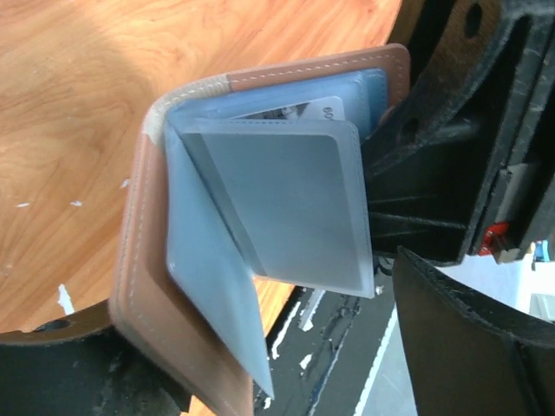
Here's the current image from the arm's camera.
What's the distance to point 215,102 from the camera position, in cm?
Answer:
Point 215,102 sits about 12.1 centimetres away.
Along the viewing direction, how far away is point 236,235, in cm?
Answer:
Point 236,235 sits about 14.6 centimetres away.
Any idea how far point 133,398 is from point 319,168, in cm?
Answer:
Approximately 7.4 centimetres.
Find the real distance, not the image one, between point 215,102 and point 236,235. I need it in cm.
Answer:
5.1 centimetres or so.
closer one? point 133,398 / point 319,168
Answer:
Point 133,398 sits closer.
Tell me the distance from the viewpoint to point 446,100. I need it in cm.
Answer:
Around 9.3 centimetres.
